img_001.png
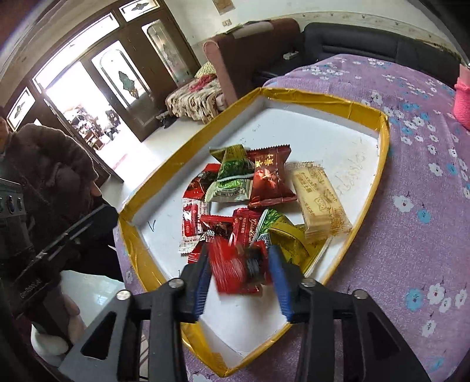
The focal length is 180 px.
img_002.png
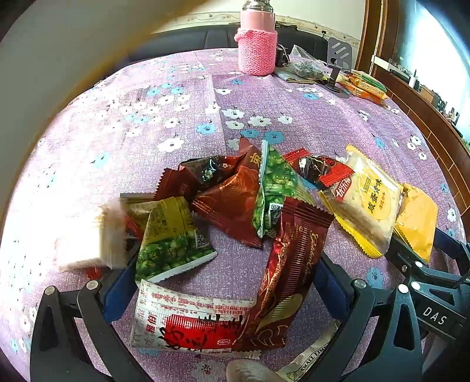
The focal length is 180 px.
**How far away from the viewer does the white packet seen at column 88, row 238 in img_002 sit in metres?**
The white packet seen at column 88, row 238 in img_002 has a depth from the camera of 0.084 m.

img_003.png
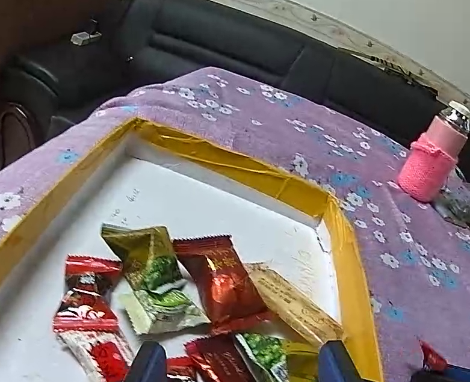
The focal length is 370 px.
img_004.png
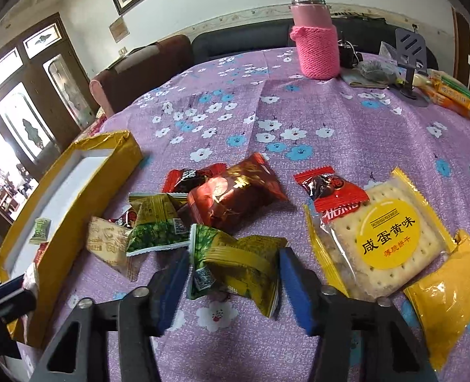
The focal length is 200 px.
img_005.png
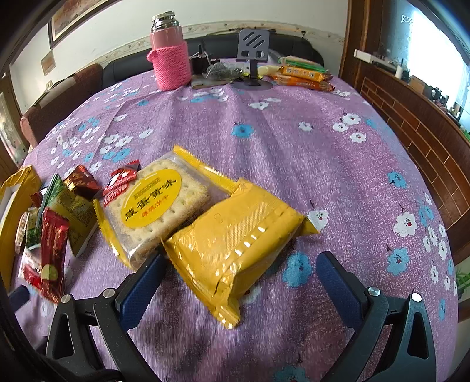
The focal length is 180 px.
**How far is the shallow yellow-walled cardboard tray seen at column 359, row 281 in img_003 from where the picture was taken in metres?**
The range from the camera to the shallow yellow-walled cardboard tray seen at column 359, row 281 in img_003 is 0.264 m.

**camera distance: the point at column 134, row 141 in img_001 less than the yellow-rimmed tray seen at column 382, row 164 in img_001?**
no

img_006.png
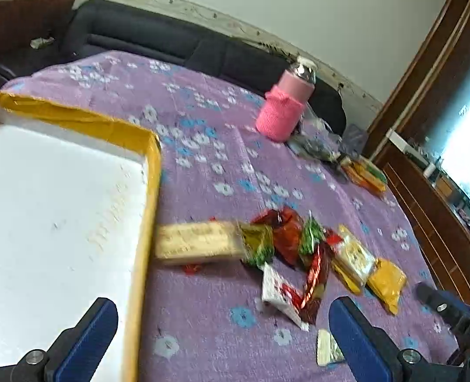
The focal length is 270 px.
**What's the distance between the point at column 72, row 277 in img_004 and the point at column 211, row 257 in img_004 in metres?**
The estimated distance from the point at column 211, row 257 in img_004 to the point at column 72, row 277 in img_004 is 0.178 m.

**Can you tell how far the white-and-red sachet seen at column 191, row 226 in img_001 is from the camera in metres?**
Relative to the camera, the white-and-red sachet seen at column 191, row 226 in img_001 sits at a depth of 0.192 m.

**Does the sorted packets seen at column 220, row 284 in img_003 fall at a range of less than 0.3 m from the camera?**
yes

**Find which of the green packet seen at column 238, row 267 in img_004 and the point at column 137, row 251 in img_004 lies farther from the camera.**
Comparing how far the green packet seen at column 238, row 267 in img_004 and the point at column 137, row 251 in img_004 are from the camera, the farther is the point at column 137, row 251 in img_004.

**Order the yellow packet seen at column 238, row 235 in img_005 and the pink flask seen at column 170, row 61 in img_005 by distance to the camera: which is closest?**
Out of the yellow packet seen at column 238, row 235 in img_005 and the pink flask seen at column 170, row 61 in img_005, closest to the camera is the yellow packet.

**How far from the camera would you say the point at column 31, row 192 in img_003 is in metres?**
The photo places the point at column 31, row 192 in img_003 at a depth of 0.261 m.

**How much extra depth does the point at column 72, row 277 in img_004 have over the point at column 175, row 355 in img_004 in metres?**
The point at column 72, row 277 in img_004 is farther from the camera than the point at column 175, row 355 in img_004 by 0.058 m.

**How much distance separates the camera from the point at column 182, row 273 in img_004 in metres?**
The point at column 182, row 273 in img_004 is at a depth of 0.096 m.

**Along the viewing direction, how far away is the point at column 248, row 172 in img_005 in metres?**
In camera coordinates, the point at column 248, row 172 in img_005 has a depth of 0.145 m.

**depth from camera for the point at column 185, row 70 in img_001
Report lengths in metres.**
The camera is separated from the point at column 185, row 70 in img_001 by 2.438 m.

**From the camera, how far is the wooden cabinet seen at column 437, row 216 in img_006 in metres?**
Looking through the camera, the wooden cabinet seen at column 437, row 216 in img_006 is about 0.933 m away.

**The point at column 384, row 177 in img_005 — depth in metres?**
From the lens, the point at column 384, row 177 in img_005 is about 0.138 m away.

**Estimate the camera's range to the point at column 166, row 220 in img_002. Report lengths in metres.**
The estimated depth of the point at column 166, row 220 in img_002 from the camera is 0.090 m.

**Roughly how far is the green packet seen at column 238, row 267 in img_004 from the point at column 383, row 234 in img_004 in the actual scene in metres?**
The estimated distance from the point at column 383, row 234 in img_004 to the green packet seen at column 238, row 267 in img_004 is 0.089 m.

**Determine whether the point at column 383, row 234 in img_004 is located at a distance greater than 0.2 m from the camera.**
no

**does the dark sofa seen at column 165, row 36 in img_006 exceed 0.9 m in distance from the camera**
yes

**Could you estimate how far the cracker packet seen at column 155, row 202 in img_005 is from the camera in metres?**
The cracker packet seen at column 155, row 202 in img_005 has a depth from the camera of 0.118 m.

